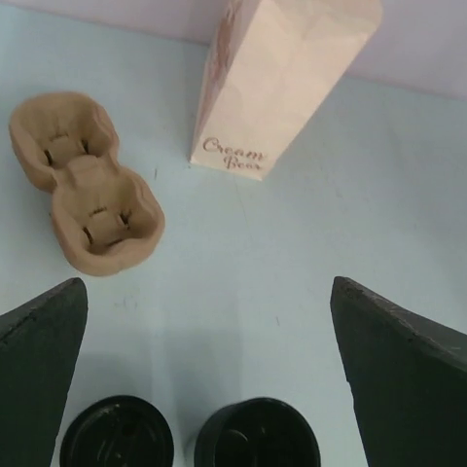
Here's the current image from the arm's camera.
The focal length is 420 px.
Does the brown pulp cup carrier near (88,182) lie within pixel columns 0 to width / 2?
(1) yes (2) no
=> 1
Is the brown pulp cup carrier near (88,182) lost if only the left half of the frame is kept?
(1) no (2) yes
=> 1
